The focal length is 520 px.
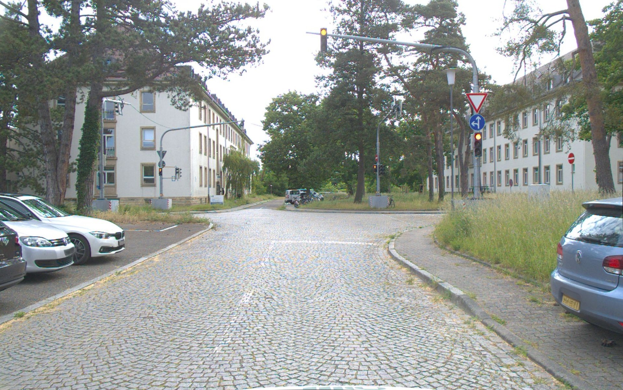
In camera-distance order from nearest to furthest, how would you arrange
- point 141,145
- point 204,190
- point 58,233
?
point 58,233 → point 141,145 → point 204,190

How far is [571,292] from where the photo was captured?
18.0 feet

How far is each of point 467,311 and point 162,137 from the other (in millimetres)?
48833

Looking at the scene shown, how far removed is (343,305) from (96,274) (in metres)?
5.87

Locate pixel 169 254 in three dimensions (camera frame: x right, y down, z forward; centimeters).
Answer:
(-398, 161, 1420)

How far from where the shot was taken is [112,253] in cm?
1179

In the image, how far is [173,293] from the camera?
814 centimetres

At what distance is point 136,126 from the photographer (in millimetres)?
52085

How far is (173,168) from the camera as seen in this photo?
52.2m

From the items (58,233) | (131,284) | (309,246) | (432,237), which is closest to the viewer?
(131,284)

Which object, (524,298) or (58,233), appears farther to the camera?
(58,233)

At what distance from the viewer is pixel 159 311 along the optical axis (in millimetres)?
6924

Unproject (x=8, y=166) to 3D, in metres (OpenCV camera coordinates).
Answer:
(-25.24, -1.98, 42.88)

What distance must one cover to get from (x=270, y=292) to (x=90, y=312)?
8.43 ft

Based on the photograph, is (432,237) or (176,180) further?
(176,180)

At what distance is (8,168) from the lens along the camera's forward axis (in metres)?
42.9

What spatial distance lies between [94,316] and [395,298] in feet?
13.6

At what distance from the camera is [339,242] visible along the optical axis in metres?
16.1

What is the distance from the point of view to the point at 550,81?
869 inches

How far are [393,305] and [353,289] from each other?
1.32 metres

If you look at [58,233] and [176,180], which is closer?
[58,233]

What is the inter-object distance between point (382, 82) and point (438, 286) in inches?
1468

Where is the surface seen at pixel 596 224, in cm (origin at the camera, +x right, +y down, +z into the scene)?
(295, 33, 552)
